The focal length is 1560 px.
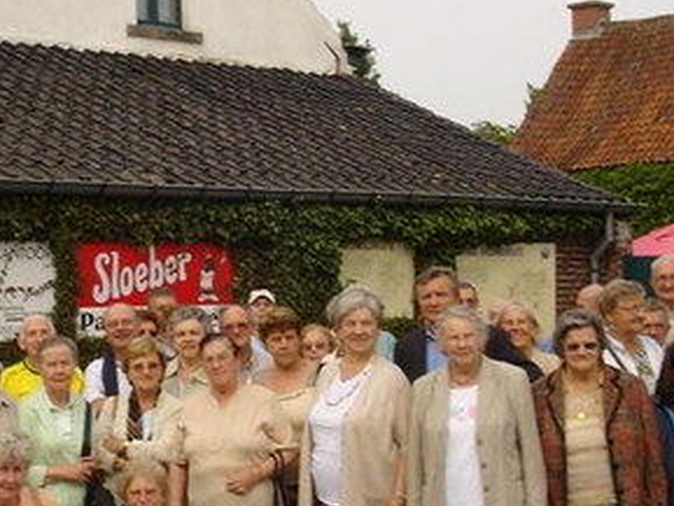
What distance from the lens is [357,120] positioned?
18.0 m

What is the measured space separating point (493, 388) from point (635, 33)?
1102 inches

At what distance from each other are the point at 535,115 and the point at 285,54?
608 inches

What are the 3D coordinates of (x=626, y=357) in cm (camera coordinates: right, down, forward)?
(150, 54, 827)

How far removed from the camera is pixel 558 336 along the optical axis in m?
7.74

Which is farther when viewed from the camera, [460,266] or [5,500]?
[460,266]

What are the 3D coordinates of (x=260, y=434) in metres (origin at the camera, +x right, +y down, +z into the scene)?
(-0.38, 0.91, 7.76)

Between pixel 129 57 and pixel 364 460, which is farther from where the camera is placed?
pixel 129 57

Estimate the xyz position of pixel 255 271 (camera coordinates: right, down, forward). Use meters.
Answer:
(-0.76, 0.17, 14.56)

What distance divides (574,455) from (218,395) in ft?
5.81

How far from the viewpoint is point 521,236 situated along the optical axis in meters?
17.1

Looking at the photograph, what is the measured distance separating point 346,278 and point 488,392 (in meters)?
8.00

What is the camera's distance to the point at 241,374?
347 inches

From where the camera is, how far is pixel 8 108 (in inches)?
566

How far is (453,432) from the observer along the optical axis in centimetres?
749

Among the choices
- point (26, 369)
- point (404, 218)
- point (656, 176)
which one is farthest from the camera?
point (656, 176)

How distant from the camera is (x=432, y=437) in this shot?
7.49m

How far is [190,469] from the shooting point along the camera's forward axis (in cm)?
781

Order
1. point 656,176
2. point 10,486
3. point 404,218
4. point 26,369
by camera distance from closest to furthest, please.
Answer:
1. point 10,486
2. point 26,369
3. point 404,218
4. point 656,176

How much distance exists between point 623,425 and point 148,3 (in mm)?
12266

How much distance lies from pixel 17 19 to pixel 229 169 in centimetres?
387

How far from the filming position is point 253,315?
9534 mm

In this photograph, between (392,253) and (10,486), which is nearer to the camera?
(10,486)
